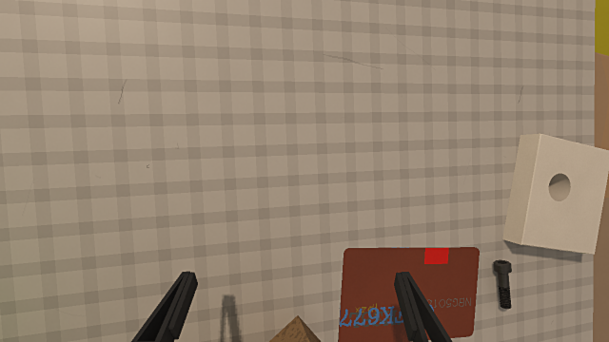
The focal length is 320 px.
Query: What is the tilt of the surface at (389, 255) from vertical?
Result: 90 degrees
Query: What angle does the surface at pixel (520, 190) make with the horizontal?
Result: 90 degrees
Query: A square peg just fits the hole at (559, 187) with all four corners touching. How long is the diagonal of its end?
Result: 1.7 cm
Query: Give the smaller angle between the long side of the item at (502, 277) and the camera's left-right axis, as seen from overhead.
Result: 83 degrees
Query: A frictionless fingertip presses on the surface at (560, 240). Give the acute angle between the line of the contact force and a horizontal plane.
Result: 90 degrees
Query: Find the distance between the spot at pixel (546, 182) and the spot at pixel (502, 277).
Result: 6.1 cm
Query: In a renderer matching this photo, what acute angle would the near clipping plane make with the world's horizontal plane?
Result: 14 degrees
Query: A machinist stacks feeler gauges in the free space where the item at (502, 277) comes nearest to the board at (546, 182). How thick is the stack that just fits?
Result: 1.2 cm
